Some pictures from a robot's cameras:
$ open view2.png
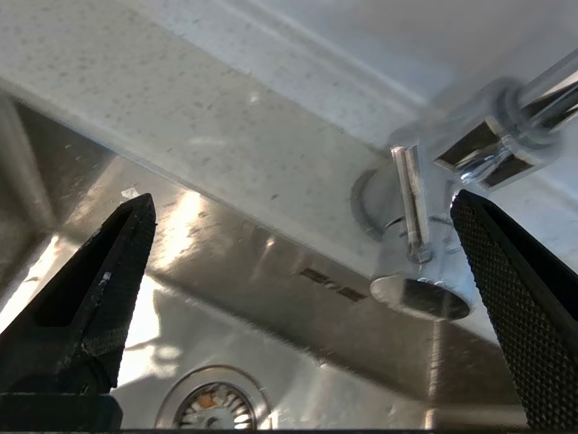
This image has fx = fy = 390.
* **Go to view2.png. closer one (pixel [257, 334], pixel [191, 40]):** pixel [191, 40]
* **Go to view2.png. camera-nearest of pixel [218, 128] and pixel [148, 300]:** pixel [218, 128]
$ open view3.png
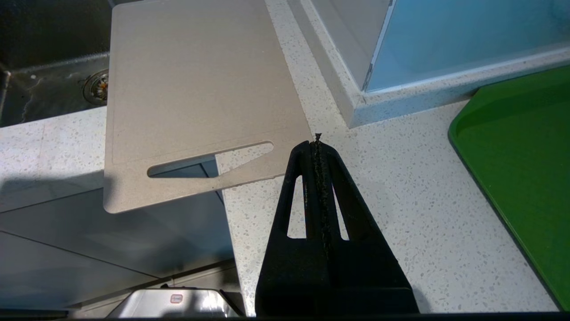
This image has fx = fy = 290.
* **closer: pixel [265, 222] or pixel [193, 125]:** pixel [265, 222]
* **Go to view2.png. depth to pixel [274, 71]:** 249 mm
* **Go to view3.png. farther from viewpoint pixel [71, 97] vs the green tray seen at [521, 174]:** pixel [71, 97]
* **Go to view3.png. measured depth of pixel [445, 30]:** 276 mm
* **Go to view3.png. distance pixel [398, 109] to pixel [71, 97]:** 730 mm
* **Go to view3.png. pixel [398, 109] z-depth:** 355 mm
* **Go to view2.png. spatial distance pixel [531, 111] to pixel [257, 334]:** 345 mm
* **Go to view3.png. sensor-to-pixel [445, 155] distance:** 345 mm
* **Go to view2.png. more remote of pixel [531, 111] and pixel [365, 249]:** pixel [365, 249]
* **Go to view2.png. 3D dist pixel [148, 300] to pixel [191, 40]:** 268 mm
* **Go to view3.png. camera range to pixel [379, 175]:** 331 mm
